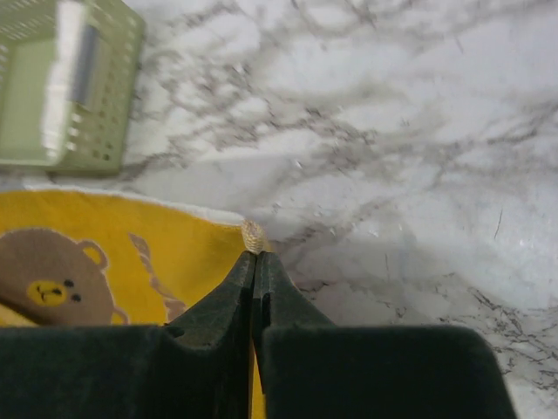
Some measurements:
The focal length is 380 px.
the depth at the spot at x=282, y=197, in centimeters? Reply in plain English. The estimated depth of the spot at x=282, y=197 from the camera is 34.1 cm.
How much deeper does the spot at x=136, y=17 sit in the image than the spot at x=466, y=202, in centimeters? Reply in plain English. Along the optical axis, the spot at x=136, y=17 is offset behind the spot at x=466, y=202 by 16.4 cm.
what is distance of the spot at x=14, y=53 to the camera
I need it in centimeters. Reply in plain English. The photo places the spot at x=14, y=53 at a depth of 56.6 cm.
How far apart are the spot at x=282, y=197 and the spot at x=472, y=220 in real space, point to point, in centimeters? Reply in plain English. Between the spot at x=282, y=197 and the spot at x=472, y=220, the distance is 15.4 cm.
